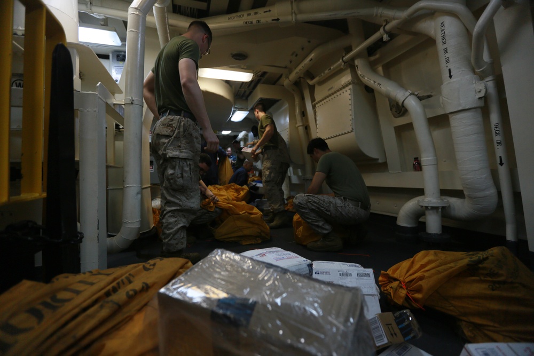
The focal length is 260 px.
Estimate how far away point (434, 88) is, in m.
2.299
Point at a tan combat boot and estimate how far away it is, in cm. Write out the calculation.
Position in the image: (327, 244)
Opposite edges: (306, 246), (342, 240)
Span in pixels = √((342 − 306)² + (246 − 240)²) = 36 px
True span ≈ 29.0 cm
Distance from the camera = focal length × true span ÷ span in pixels = 260 × 29.0 ÷ 36 = 209.4 cm
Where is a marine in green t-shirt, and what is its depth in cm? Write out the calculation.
Position in the image: (336, 205)
Opposite edges: (323, 139), (337, 250)
Span in pixels = √((337 − 323)² + (250 − 139)²) = 112 px
True span ≈ 92.1 cm
Distance from the camera = focal length × true span ÷ span in pixels = 260 × 92.1 ÷ 112 = 213.8 cm
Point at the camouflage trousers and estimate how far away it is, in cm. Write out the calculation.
Position in the image: (177, 177)
Opposite edges: (176, 116), (177, 250)
Span in pixels = √((177 − 176)² + (250 − 116)²) = 134 px
True span ≈ 81.3 cm
Distance from the camera = focal length × true span ÷ span in pixels = 260 × 81.3 ÷ 134 = 157.7 cm
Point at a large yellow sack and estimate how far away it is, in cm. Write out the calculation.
Position in the image: (237, 216)
Opposite edges: (213, 185), (258, 243)
Span in pixels = √((258 − 213)² + (243 − 185)²) = 73 px
True span ≈ 65.9 cm
Distance from the camera = focal length × true span ÷ span in pixels = 260 × 65.9 ÷ 73 = 234.7 cm
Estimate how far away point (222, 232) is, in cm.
234.7
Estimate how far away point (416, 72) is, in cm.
246.3
